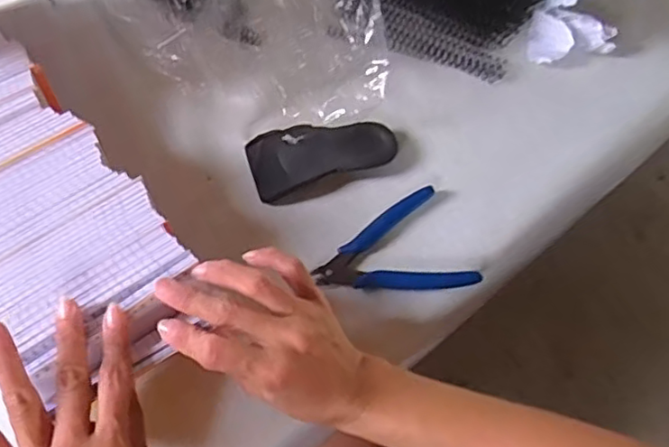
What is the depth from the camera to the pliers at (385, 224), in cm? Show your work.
Opposite edges: (311, 273), (481, 273)
Real size across the line of sight ≈ 12.9 cm
Size in pixels = 481 - 311 = 170 px
Focal length ≈ 620 px
Depth = focal length * real size / size in pixels = 620 * 12.9 / 170 = 47.0 cm
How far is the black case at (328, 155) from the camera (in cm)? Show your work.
Opposite edges: (254, 181), (393, 132)
Real size across the line of sight ≈ 12.3 cm
Size in pixels = sqrt((393 - 254)^2 + (181 - 132)^2) = 147 px
Depth = focal length * real size / size in pixels = 620 * 12.3 / 147 = 51.9 cm
